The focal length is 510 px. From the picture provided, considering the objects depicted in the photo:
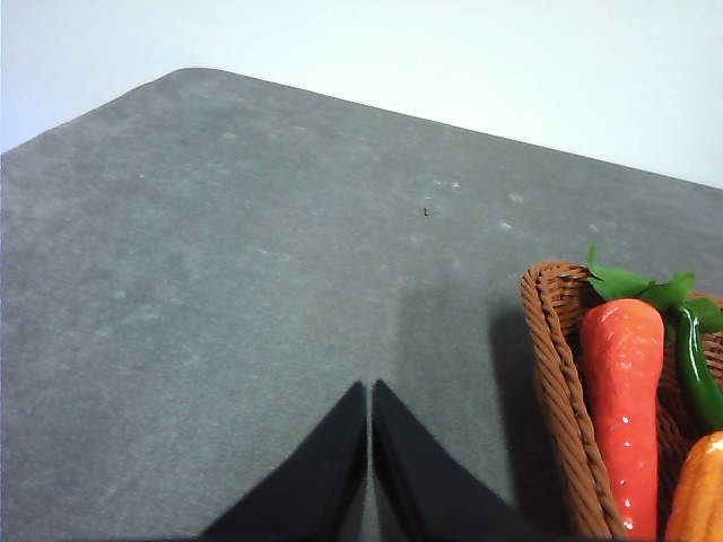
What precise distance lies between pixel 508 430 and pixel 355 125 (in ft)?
1.566

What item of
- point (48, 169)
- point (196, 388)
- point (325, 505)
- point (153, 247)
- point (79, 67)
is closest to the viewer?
point (325, 505)

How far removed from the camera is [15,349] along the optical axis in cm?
26.5

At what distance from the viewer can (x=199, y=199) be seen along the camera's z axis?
42.7 centimetres

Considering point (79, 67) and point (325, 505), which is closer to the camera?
point (325, 505)

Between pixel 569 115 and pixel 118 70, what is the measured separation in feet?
2.120

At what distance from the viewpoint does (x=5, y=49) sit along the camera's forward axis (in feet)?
2.446

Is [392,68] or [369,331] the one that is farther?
[392,68]

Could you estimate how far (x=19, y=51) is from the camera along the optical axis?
2.447ft

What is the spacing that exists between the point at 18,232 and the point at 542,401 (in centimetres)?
34.4

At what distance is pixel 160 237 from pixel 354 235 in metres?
0.149

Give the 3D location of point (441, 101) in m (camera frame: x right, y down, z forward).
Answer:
(0.092, -0.239, 0.726)

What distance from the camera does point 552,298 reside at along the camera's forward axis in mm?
306

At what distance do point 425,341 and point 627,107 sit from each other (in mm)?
548

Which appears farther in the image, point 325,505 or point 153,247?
point 153,247

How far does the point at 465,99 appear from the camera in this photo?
72.1cm

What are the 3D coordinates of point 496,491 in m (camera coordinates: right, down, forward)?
(0.059, 0.109, 0.254)

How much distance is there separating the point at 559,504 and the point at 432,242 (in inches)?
9.59

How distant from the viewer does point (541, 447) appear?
28.2 cm

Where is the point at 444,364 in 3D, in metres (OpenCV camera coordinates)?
(0.043, 0.059, 0.322)

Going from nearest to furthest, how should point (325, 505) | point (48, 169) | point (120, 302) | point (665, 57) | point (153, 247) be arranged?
1. point (325, 505)
2. point (120, 302)
3. point (153, 247)
4. point (48, 169)
5. point (665, 57)

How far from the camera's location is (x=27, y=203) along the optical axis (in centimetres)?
37.3

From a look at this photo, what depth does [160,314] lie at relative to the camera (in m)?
0.308
